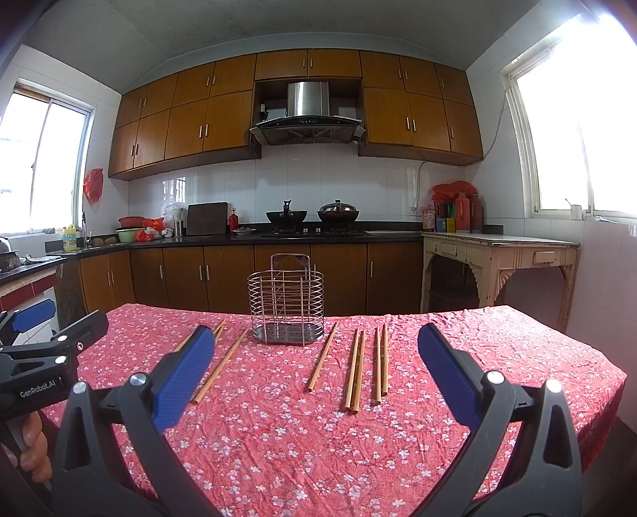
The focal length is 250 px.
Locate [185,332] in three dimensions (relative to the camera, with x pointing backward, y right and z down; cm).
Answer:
(-47.3, -29.5, 16.3)

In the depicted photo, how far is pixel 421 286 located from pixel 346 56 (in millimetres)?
2000

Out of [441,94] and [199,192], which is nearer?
[441,94]

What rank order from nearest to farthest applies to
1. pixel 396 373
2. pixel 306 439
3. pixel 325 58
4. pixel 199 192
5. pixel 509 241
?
1. pixel 306 439
2. pixel 396 373
3. pixel 509 241
4. pixel 325 58
5. pixel 199 192

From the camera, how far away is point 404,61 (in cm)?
154.6

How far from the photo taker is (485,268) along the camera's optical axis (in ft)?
2.734

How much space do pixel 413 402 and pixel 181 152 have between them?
2.178 m

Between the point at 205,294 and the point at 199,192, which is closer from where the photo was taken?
the point at 205,294

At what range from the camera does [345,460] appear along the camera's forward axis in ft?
0.611

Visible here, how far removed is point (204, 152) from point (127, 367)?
72.05 inches

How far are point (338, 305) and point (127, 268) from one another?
171.6cm

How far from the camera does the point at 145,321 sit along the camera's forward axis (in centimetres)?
50.2

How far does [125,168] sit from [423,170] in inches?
112.46

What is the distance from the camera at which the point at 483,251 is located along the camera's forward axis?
0.835m

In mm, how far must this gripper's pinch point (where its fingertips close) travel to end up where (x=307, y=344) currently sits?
353

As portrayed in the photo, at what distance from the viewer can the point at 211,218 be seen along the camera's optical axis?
2.039 meters

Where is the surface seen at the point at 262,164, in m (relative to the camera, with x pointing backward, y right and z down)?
(-2.053, -0.495, -0.857)

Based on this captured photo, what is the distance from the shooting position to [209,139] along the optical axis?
1.660 metres

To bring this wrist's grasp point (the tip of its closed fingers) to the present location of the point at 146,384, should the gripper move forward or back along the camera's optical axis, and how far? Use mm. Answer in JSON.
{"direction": "back", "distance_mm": 71}

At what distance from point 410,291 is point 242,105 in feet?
6.317

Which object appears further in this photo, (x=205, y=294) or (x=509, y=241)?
(x=205, y=294)

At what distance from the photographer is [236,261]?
62.64 inches

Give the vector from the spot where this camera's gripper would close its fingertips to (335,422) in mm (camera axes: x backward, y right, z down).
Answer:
(-116, 20, 159)

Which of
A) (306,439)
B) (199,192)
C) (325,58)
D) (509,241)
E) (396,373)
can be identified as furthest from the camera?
(199,192)

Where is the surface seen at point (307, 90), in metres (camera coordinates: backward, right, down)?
(-1.654, -0.081, -1.381)

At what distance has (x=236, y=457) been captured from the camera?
0.181m

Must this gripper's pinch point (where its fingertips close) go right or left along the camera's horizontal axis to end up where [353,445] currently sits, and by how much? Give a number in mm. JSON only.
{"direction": "right", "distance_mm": 38}
